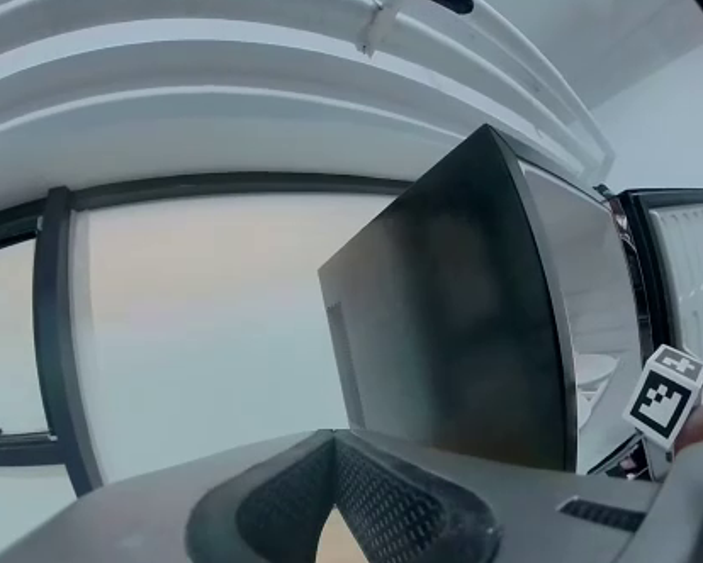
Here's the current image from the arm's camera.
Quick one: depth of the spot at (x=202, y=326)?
~0.754 meters

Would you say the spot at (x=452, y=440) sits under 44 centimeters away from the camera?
yep

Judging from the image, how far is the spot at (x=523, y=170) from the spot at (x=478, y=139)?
~0.040 meters

